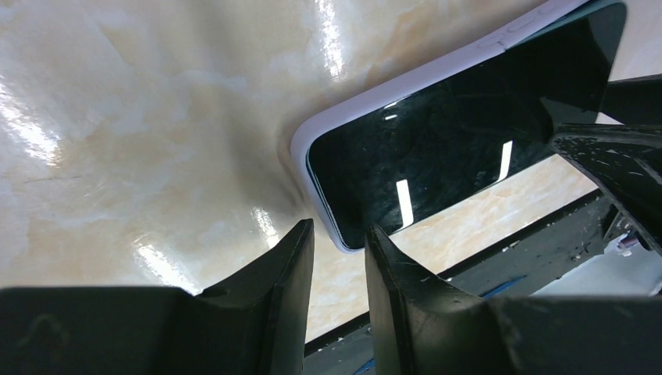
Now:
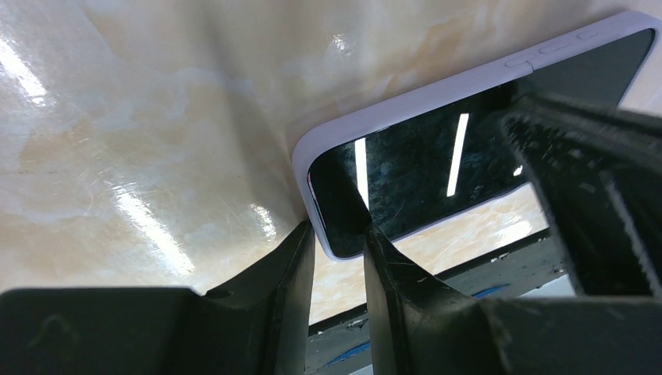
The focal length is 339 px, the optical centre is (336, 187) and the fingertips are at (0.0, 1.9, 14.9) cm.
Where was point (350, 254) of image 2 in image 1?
[360, 246]
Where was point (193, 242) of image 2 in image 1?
[206, 242]
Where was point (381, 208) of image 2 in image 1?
[385, 195]
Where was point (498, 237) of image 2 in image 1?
[504, 223]
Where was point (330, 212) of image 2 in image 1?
[335, 198]
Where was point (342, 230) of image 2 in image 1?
[349, 218]
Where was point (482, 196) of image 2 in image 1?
[486, 182]
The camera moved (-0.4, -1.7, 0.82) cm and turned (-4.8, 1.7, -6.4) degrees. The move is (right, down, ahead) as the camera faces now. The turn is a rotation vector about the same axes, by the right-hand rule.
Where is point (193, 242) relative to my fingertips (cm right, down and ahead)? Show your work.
Match in image 1: (206, 242)
Lens distortion: small
With the camera's turn undone = (206, 242) rotated by (4.8, -1.7, 6.4) degrees = (192, 198)
Disparity in y = 198 - 242 = -44 px
Pixels from centre = 198 - 187 = 11 px
Depth = (focal length * move down - pixels from centre * move ahead) / disparity = (339 * (-1.7) - 11 * 0.82) / (-44) = (-576.3 - 9.02) / (-44) = -585.32 / (-44) = 13.3 cm
Right of the camera = (x - centre x) * depth / focal length = (193 - 336) * 13.3 / 339 = -5.6 cm
Down from the camera = (y - centre y) * depth / focal length = (242 - 187) * 13.3 / 339 = 2.2 cm
From the fingertips = (right, down, depth) - fingertips = (-5.6, 2.2, 13.3) - (0.0, 1.9, 14.9) = (-5.6, 0.3, -1.6) cm
Between the fingers? no
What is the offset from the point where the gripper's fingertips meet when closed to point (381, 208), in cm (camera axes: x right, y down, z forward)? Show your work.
Match in image 1: (385, 195)
Lens distortion: small
With the camera's turn undone = (385, 195) rotated by (4.8, -1.7, 6.4) degrees = (375, 171)
Disparity in y = 171 - 208 = -37 px
Pixels from centre = 171 - 187 = -16 px
Depth = (focal length * move down - pixels from centre * move ahead) / disparity = (339 * (-1.7) - (-16) * 0.82) / (-37) = (-576.3 - (-13.12)) / (-37) = -563.18 / (-37) = 15.2 cm
Right of the camera = (x - centre x) * depth / focal length = (381 - 336) * 15.2 / 339 = 2.0 cm
Down from the camera = (y - centre y) * depth / focal length = (208 - 187) * 15.2 / 339 = 0.9 cm
From the fingertips = (right, down, depth) - fingertips = (2.0, 0.9, 15.2) - (0.0, 1.9, 14.9) = (2.0, -1.0, 0.3) cm
Between the fingers? maybe
